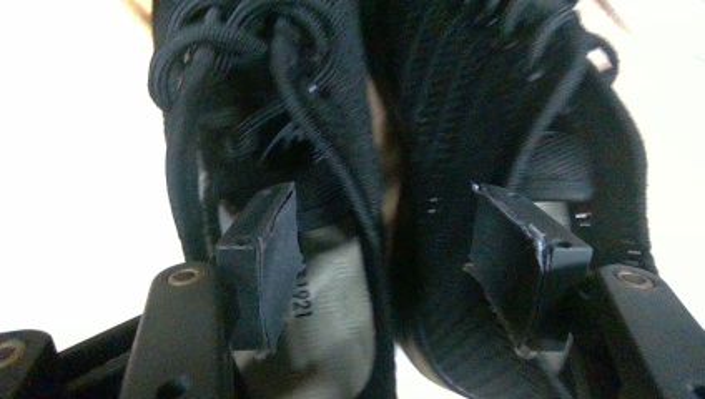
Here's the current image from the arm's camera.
pixel (60, 72) observed depth (inches) = 7.9
pixel (622, 19) camera depth (inches) = 8.7
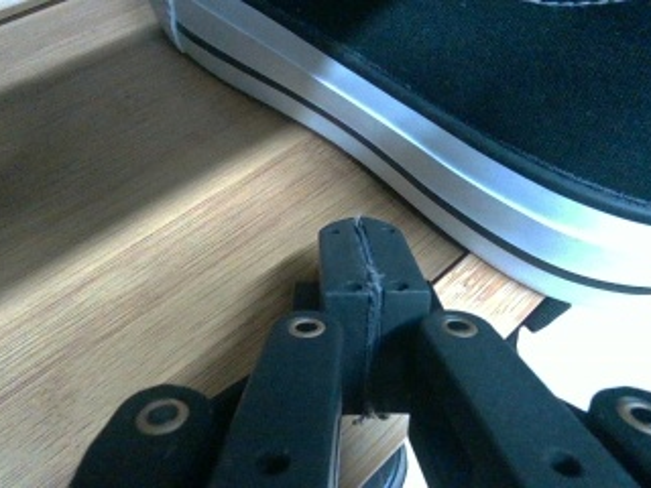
pixel (78, 273) observed depth (inches) = 4.5
pixel (271, 316) camera depth (inches) = 4.2
